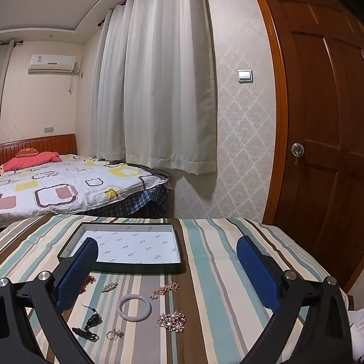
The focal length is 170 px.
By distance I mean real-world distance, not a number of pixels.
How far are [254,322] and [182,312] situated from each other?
153mm

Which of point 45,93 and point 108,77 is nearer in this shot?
point 108,77

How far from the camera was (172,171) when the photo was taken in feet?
4.096

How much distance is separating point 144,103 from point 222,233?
1.041 metres

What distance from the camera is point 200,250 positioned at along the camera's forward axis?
0.486 metres

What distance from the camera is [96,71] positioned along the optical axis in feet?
4.997

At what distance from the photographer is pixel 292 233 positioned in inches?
31.08

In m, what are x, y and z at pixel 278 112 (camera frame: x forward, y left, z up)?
(0.743, -0.510, 0.366)

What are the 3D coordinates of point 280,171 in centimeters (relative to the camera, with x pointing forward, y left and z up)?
(80.2, -51.9, 6.2)

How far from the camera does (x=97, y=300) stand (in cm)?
26.5

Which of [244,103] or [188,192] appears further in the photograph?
[188,192]

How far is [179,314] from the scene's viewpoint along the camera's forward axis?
263 mm

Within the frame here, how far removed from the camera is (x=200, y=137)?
96.5 cm

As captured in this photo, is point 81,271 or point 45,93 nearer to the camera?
point 81,271

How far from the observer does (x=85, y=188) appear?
36.07 inches

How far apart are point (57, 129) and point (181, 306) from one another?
3045mm

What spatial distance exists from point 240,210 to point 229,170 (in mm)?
243

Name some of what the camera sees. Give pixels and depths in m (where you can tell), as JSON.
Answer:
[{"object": "striped tablecloth", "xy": [216, 280], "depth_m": 0.366}, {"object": "empty tray", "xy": [126, 246], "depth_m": 0.477}, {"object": "white bangle", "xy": [134, 306]}]
